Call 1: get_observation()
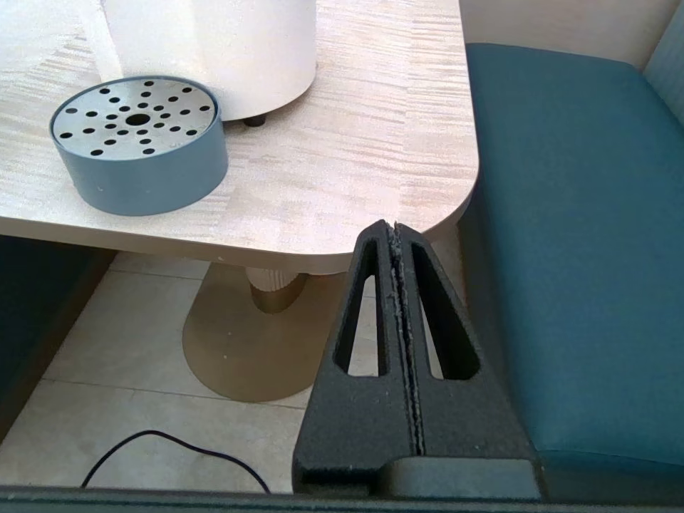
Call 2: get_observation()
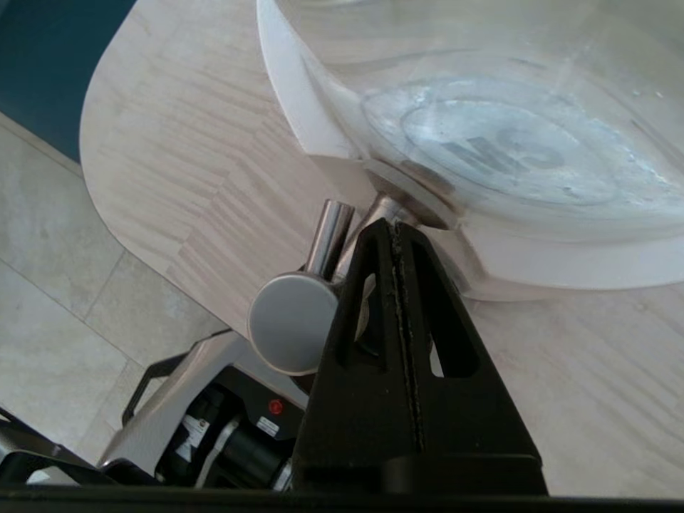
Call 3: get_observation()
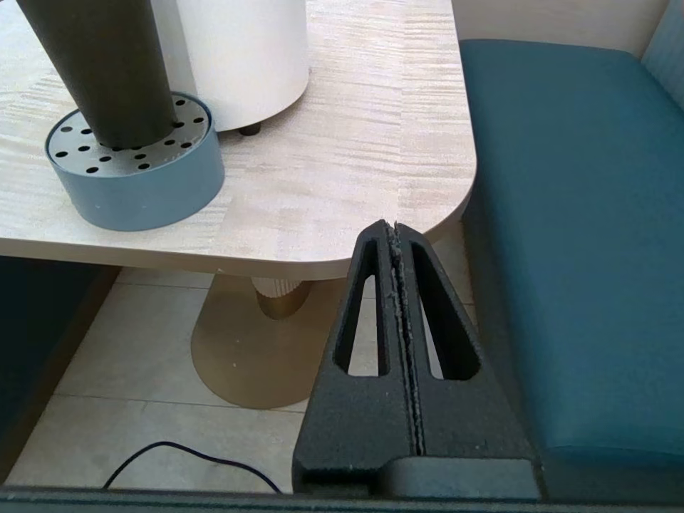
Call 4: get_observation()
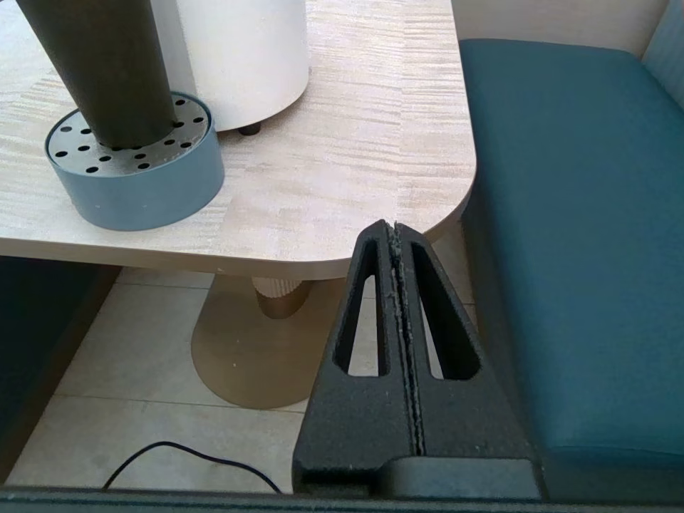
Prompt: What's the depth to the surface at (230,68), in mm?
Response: The distance from the camera to the surface at (230,68) is 379mm.

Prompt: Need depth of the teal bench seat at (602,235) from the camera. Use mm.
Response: In camera coordinates, the teal bench seat at (602,235) has a depth of 763mm.

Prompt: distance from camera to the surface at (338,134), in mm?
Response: Relative to the camera, the surface at (338,134) sits at a depth of 432mm.

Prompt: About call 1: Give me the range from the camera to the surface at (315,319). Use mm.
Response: The distance between the lens and the surface at (315,319) is 1129mm.

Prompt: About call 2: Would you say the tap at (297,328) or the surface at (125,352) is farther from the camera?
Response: Of the tap at (297,328) and the surface at (125,352), the more remote from the camera is the surface at (125,352).

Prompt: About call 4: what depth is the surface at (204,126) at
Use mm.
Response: In camera coordinates, the surface at (204,126) has a depth of 354mm.

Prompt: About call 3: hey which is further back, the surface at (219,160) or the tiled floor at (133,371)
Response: Comparing how far the surface at (219,160) and the tiled floor at (133,371) are from the camera, the farther is the tiled floor at (133,371).

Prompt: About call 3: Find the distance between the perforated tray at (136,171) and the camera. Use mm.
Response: Looking through the camera, the perforated tray at (136,171) is about 313mm away.

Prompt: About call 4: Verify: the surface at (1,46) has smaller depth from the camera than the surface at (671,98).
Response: Yes.

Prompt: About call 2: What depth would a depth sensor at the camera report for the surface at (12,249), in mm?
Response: The distance between the lens and the surface at (12,249) is 1436mm.

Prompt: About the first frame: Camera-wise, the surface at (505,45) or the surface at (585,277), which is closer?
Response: Measured from the camera, the closer of the surface at (505,45) and the surface at (585,277) is the surface at (585,277).

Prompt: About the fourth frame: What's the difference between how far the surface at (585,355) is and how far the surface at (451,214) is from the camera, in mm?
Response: The difference in camera distance, the surface at (585,355) minus the surface at (451,214), is 247mm.

